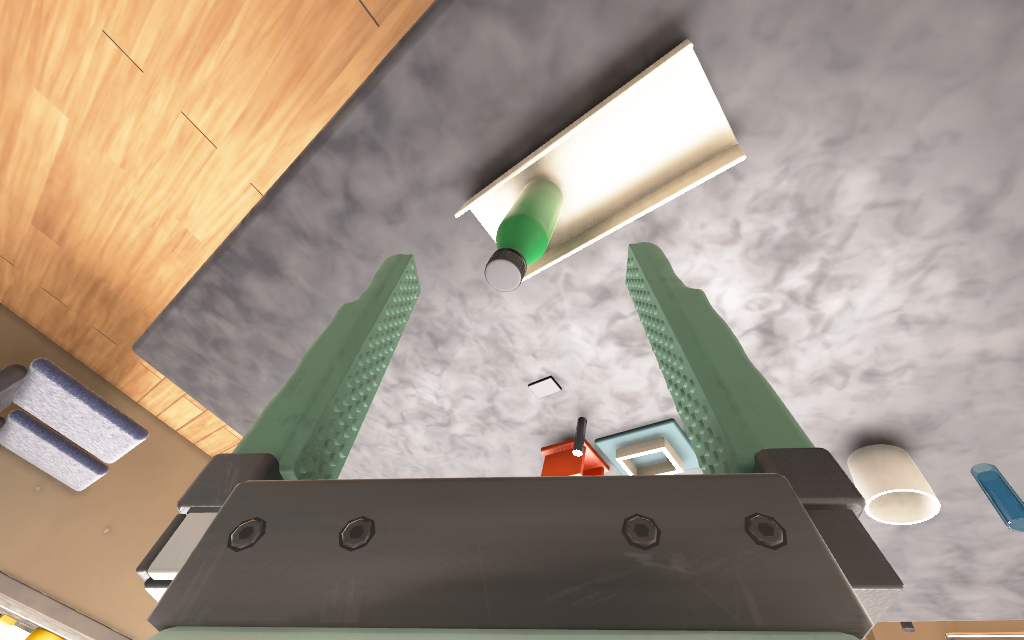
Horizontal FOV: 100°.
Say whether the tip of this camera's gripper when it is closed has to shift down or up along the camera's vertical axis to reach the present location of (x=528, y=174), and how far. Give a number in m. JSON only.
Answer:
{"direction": "up", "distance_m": 0.109}

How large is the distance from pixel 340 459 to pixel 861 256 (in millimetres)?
427

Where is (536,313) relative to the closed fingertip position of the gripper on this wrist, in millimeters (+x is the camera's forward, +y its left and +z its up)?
(307, -24, -13)

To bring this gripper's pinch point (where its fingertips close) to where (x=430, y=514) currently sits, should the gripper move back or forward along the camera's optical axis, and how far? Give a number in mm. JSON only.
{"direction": "back", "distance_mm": 108}

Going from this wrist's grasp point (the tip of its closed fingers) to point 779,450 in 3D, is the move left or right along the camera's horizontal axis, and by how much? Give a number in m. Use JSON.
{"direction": "right", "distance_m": 0.043}

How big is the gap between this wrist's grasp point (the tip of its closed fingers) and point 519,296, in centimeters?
29.9

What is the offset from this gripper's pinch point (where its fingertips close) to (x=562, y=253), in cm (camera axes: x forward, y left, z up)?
(22.4, -4.2, 4.0)

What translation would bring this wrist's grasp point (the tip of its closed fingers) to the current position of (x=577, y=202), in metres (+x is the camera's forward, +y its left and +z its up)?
(0.220, -0.055, 0.085)

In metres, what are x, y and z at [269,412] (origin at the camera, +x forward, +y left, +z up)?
(0.093, 0.052, -0.020)

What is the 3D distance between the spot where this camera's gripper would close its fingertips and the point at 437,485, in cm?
11.4

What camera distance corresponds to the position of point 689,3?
0.292 m

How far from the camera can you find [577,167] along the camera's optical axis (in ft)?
1.212

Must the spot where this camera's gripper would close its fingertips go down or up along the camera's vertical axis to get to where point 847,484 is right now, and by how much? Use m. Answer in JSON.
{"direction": "down", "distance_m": 0.046}

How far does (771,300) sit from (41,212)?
2.555m

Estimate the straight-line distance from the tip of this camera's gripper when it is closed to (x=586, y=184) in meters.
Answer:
0.239

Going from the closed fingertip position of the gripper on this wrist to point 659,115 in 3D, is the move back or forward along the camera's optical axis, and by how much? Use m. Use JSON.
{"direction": "forward", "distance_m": 0.165}

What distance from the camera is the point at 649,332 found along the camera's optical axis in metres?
0.131

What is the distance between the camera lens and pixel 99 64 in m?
1.288

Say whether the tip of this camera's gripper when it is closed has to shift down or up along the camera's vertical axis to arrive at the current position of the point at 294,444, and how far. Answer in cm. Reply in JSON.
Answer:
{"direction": "down", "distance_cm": 4.5}

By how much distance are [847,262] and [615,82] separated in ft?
0.806
